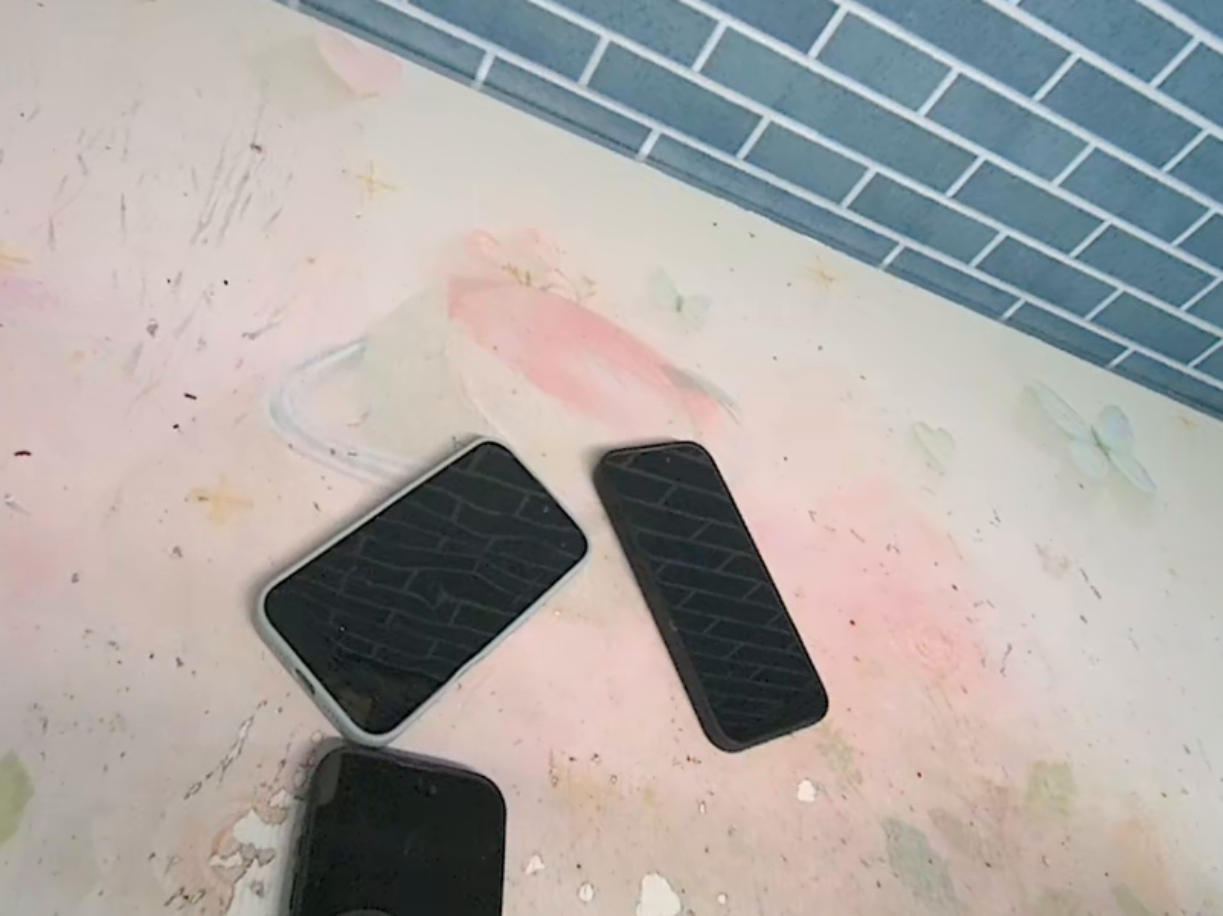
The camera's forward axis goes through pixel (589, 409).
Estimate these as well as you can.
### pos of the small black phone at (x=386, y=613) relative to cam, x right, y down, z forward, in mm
(-68, 41, 407)

